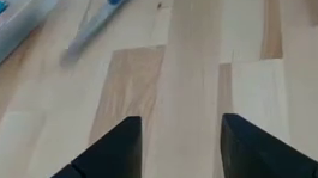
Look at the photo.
Prompt: How far from the point at (190, 79) is the point at (298, 93) in mm? Answer in a sentence.
Response: The straight-line distance between the point at (298, 93) and the point at (190, 79) is 74 mm.

Prompt: Answer this for the image: the point at (310, 118) closer to the camera than the point at (39, 92)? (Y/N)
Response: Y.

Prompt: The point at (39, 52) from the point at (167, 71), distance in mm? Answer in a sentence.
Response: The point at (39, 52) and the point at (167, 71) are 136 mm apart.

Prompt: Assess if the point at (298, 93) is at a larger distance from the camera than the point at (39, 52). (Y/N)
Response: N.

